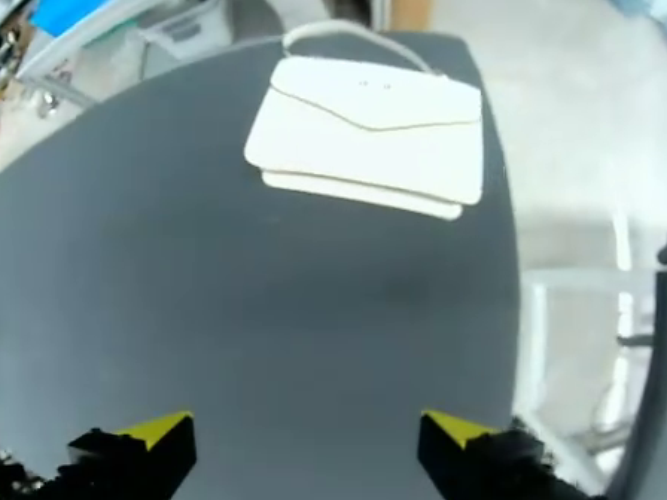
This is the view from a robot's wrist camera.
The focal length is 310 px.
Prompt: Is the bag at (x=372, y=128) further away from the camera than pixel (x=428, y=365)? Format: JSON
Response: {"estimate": false}

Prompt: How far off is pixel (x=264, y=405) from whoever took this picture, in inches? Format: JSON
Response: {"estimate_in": 11.7}

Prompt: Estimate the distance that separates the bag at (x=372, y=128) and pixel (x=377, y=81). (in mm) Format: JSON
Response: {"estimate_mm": 55}

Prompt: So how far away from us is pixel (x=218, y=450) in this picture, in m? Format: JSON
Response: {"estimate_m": 0.298}

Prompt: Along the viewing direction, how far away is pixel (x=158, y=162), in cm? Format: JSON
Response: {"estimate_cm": 33.4}

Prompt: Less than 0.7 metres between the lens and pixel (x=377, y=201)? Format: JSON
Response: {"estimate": true}

